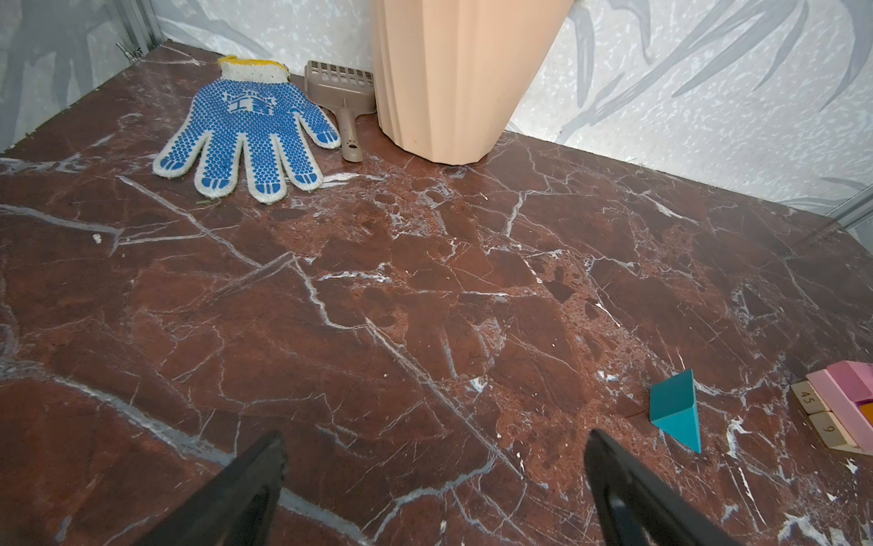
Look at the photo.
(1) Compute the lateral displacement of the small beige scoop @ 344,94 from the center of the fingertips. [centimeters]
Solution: left 10.2 centimeters
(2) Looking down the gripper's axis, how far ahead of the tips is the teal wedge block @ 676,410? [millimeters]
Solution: approximately 89 millimeters
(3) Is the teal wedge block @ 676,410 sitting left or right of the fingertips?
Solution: right
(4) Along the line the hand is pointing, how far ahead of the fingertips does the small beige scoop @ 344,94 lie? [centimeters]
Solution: approximately 35.3 centimeters
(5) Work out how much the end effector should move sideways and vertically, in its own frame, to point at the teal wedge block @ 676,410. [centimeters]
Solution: right 17.3 centimeters, then down 9.2 centimeters
